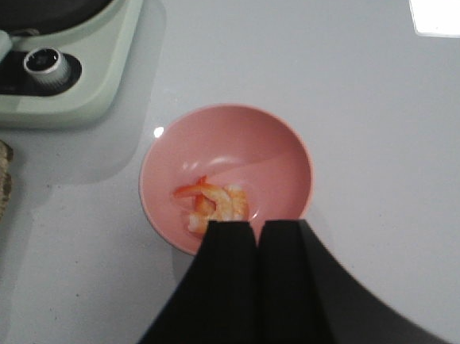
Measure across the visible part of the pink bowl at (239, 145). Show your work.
Real span ~ 13.6 cm
Opposite edges: (139, 194), (308, 155)
Apparent span = sqrt((308 - 139)**2 + (194 - 155)**2) = 173 px
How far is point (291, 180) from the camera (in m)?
0.335
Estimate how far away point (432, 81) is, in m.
0.428
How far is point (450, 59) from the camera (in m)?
0.444
